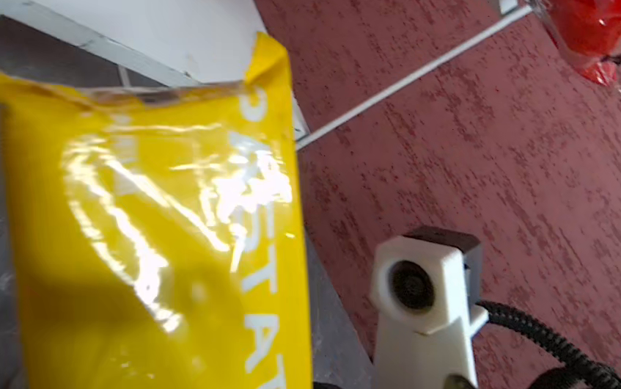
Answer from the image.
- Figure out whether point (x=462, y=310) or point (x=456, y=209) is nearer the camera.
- Point (x=462, y=310)
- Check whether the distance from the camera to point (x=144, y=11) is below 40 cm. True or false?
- True
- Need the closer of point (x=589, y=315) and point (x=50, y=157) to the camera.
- Point (x=50, y=157)
